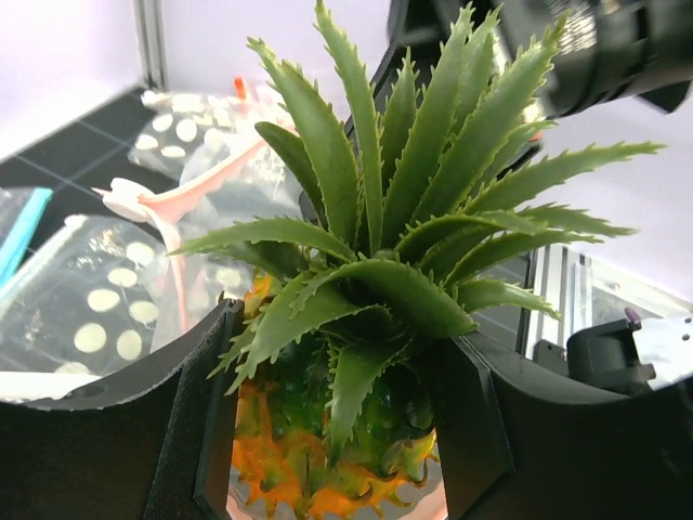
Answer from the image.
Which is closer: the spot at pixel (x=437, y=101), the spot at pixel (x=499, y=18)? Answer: the spot at pixel (x=437, y=101)
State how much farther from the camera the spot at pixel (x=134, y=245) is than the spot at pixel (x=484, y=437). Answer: about 40.2 cm
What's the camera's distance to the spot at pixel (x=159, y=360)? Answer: about 9.3 cm
